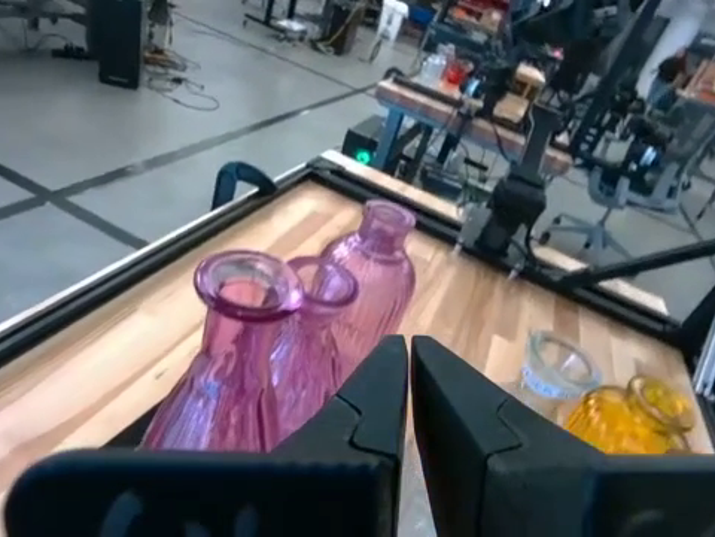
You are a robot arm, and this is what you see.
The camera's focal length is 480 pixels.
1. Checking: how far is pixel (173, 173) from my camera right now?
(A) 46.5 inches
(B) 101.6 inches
B
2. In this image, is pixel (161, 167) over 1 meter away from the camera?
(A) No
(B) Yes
B
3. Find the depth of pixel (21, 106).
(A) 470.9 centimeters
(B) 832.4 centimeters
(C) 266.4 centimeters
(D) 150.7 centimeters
C
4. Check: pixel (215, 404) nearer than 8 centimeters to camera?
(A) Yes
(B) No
B
